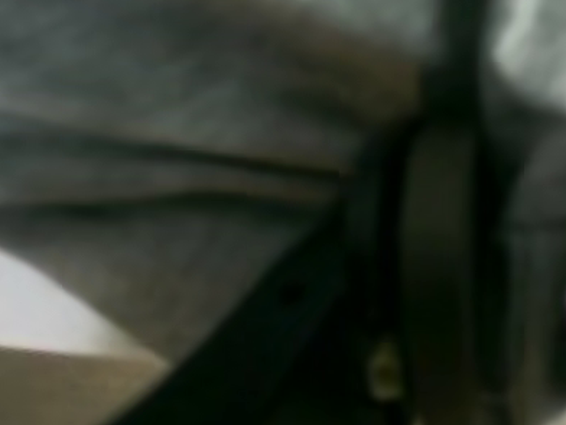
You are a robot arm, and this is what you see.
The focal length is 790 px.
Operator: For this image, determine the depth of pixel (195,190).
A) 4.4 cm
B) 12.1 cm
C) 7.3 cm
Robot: B)
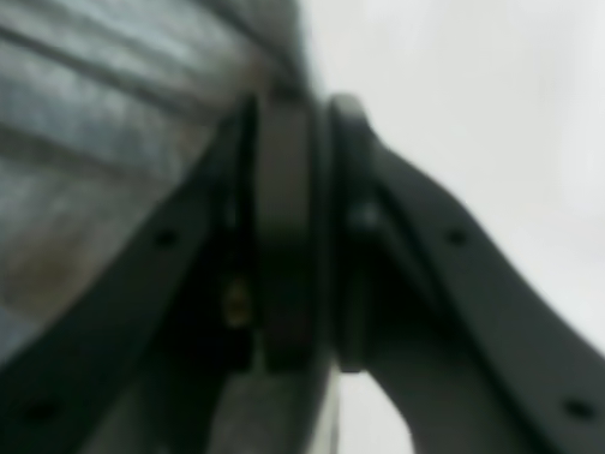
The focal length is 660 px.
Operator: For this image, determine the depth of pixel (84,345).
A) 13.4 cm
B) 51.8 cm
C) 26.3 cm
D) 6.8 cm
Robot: D)
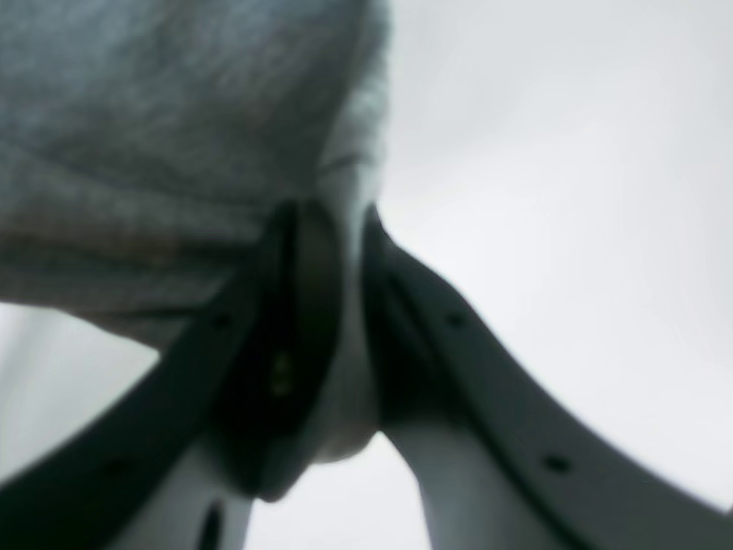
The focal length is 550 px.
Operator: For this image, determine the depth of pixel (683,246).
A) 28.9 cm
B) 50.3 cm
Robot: A)
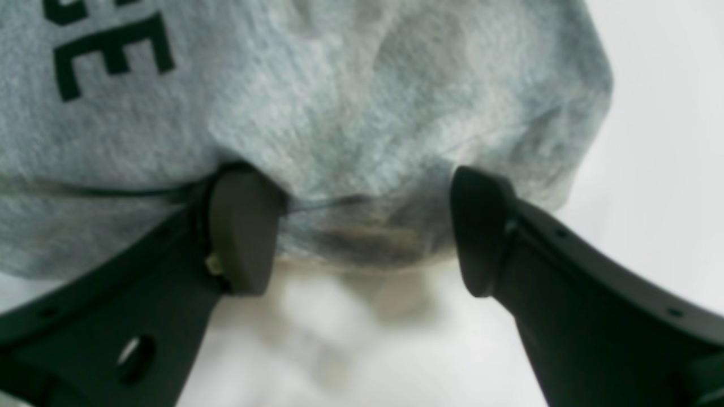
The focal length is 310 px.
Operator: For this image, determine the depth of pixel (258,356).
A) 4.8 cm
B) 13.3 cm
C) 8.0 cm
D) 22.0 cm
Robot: B)
